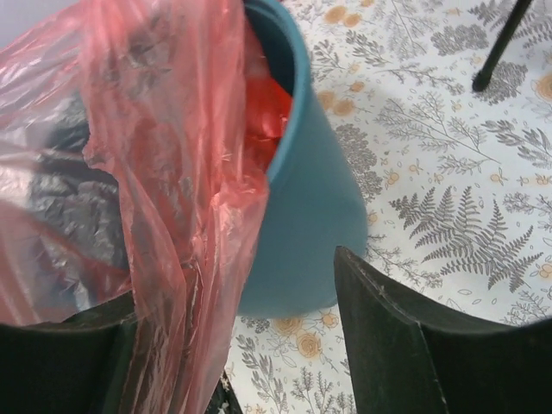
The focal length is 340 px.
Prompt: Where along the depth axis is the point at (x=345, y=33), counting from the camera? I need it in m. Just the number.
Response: 0.557

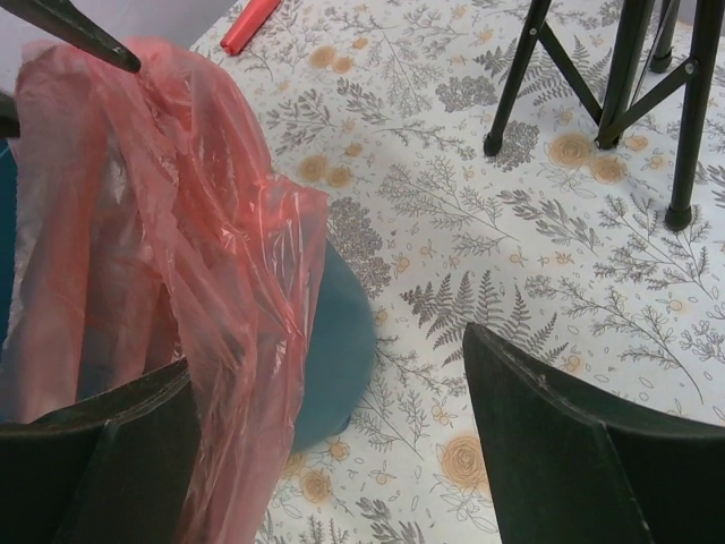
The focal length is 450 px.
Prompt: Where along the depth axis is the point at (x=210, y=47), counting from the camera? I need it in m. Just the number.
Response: 0.708

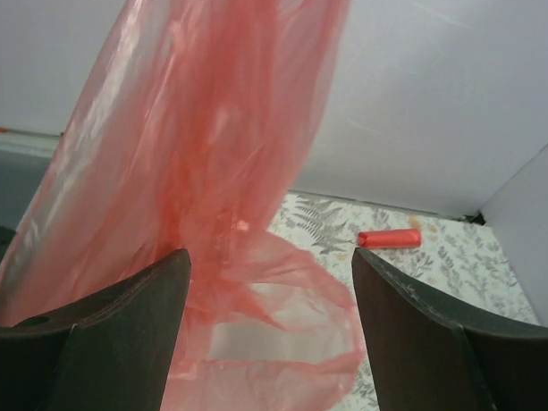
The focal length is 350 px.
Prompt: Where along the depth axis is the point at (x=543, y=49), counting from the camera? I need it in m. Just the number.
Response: 0.498

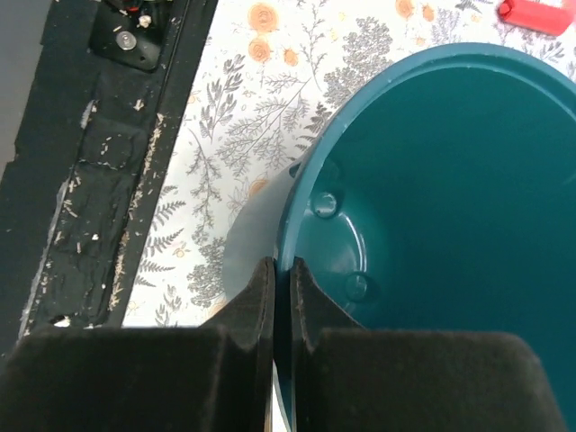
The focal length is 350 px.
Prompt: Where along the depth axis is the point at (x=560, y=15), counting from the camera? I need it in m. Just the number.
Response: 0.530

